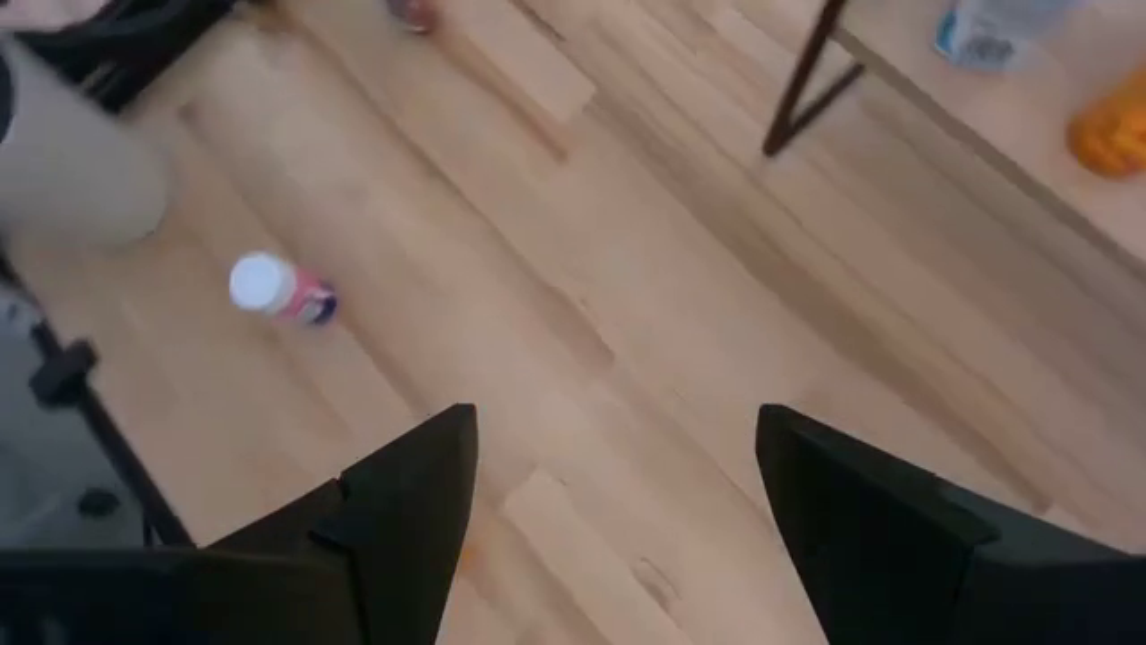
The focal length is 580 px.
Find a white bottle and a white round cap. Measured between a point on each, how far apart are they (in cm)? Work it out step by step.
White bottle: at (976, 38), depth ≈ 25.2 cm
White round cap: at (260, 275), depth ≈ 38.3 cm
Gap across the image ≈ 39.4 cm
Depth gap = 38.3 − 25.2 = 13.1 cm
Distance = √(gap across the image² + depth gap²) = √(39.4² + 13.1²) = 41.5 cm
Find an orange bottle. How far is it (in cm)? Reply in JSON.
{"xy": [1107, 126], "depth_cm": 24.1}
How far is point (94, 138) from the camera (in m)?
0.420
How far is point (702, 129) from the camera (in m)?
0.438
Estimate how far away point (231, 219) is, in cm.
48.6
